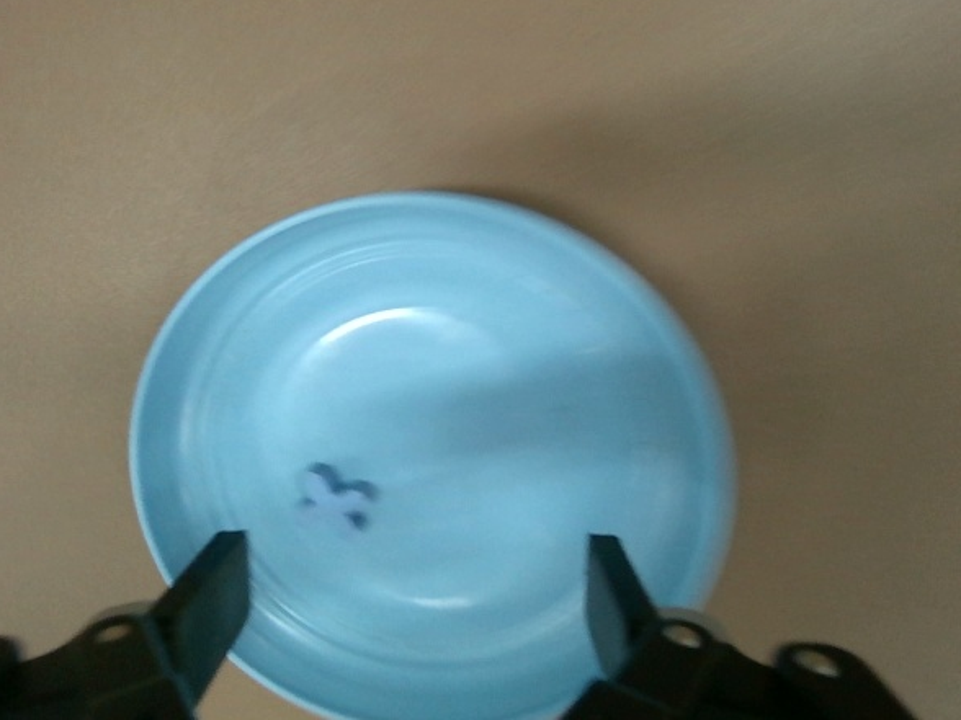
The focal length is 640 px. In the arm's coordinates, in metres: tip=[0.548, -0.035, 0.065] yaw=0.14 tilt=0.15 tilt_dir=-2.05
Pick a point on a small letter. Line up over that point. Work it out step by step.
Small letter: pixel (335, 498)
Spot straight below the gripper: (444, 467)
Error right in the picture ≈ -0.040 m
Error up in the picture ≈ -0.011 m
Picture right, in the arm's axes = (cos(yaw), sin(yaw)) = (cos(0.14), sin(0.14)) = (0.990, 0.140)
Picture up, in the arm's axes = (-sin(yaw), cos(yaw)) = (-0.140, 0.990)
Move = error right · picture right + error up · picture up = -0.040 · (0.990, 0.140) + (-0.011) · (-0.140, 0.990) = (-0.038, -0.016) m
New position = tip + move = (0.548, -0.035) + (-0.038, -0.016) = (0.510, -0.051) m
Distance to move = √((-0.038)² + (-0.016)²) = 0.041 m
Already lined up (within 0.02 m)? 0.041 ≥ 0.02, so no
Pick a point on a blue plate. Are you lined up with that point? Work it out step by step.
Blue plate: pixel (468, 361)
Spot straight below the gripper: (444, 467)
Error right in the picture ≈ 0.009 m
Error up in the picture ≈ 0.040 m
Picture right, in the arm's axes = (cos(yaw), sin(yaw)) = (cos(0.14), sin(0.14)) = (0.990, 0.140)
Picture up, in the arm's axes = (-sin(yaw), cos(yaw)) = (-0.140, 0.990)
Move = error right · picture right + error up · picture up = 0.009 · (0.990, 0.140) + 0.040 · (-0.140, 0.990) = (0.003, 0.041) m
New position = tip + move = (0.548, -0.035) + (0.003, 0.041) = (0.551, 0.006) m
Distance to move = √(0.003² + 0.041²) = 0.041 m
Lined up (within 0.02 m)? 0.041 ≥ 0.02, so no
